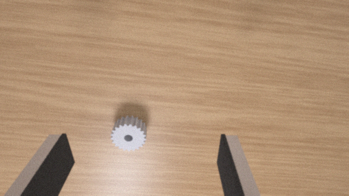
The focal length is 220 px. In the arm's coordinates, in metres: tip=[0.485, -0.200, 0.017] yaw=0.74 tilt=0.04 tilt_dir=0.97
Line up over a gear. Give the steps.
Gear: at (131, 129)
Where the gripper would land: (150, 102)
Offset right in the image ≈ -0.013 m
Offset up in the image ≈ -0.015 m
Image right, in the arm's axes = (cos(yaw), sin(yaw)) = (cos(0.74), sin(0.74)) = (0.738, 0.674)
Image up, in the arm's axes = (-sin(yaw), cos(yaw)) = (-0.674, 0.738)
Move = offset right × image right + offset up × image up = -0.013 × (0.738, 0.674) + (-0.015) × (-0.674, 0.738) = (0.001, -0.020) m
Goal = tip + move = (0.485, -0.200) + (0.001, -0.020) = (0.486, -0.220) m
Distance to move = √(0.001² + (-0.020)²) = 0.02002 m
Lined up already (within 0.02 m)? 0.02002 ≥ 0.02, so no
